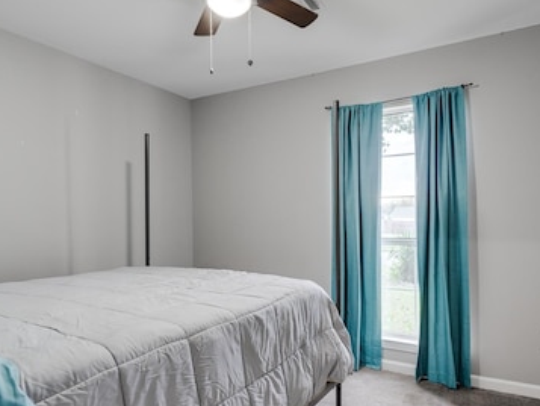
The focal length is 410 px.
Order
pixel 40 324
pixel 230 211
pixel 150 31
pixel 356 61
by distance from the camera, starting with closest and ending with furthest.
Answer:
pixel 40 324, pixel 150 31, pixel 356 61, pixel 230 211

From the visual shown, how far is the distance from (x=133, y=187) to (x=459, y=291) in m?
2.80

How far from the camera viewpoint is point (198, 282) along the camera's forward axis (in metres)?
2.24

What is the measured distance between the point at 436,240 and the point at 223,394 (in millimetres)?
2117

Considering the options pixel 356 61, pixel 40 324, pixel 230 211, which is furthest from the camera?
pixel 230 211

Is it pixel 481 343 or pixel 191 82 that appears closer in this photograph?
pixel 481 343

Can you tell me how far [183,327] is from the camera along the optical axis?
138 cm

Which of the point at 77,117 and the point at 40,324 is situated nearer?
the point at 40,324

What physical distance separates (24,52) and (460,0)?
2.87 metres

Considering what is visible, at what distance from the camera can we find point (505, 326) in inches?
111

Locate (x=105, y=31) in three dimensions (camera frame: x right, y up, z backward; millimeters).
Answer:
(-1103, 1147, -2883)

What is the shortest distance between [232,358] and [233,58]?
2547 mm

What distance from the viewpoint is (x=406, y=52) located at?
3254mm

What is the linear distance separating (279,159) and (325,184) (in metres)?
0.53

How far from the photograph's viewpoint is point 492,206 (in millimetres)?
2885

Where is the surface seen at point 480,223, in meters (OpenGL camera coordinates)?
(1.51, -0.15, -2.92)

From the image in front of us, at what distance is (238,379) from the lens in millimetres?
1495

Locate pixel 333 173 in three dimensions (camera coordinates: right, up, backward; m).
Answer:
(0.54, 0.24, -3.49)

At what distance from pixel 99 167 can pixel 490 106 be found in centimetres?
302

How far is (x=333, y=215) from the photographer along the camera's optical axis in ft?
11.4

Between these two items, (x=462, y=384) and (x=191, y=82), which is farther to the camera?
(x=191, y=82)

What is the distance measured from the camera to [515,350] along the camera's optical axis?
278 centimetres

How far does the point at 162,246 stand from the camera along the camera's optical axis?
158 inches
